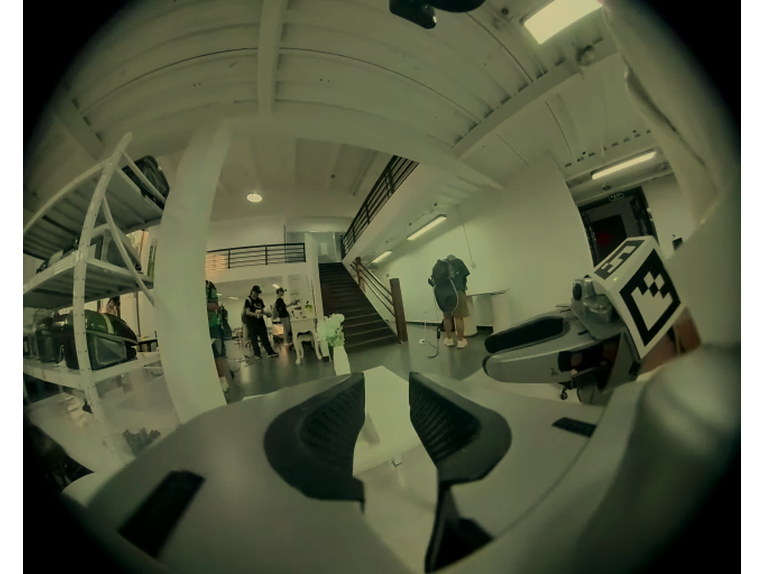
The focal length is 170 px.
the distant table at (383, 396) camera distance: 0.65 m.
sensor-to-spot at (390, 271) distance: 5.57 m.
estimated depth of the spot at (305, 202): 5.80 m.
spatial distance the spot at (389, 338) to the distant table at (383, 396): 2.66 m.
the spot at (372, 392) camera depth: 0.68 m.
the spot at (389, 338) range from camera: 3.26 m.
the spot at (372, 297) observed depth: 4.50 m.
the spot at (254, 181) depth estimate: 4.38 m.
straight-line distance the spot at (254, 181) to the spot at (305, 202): 2.00 m.
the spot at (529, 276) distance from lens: 2.09 m.
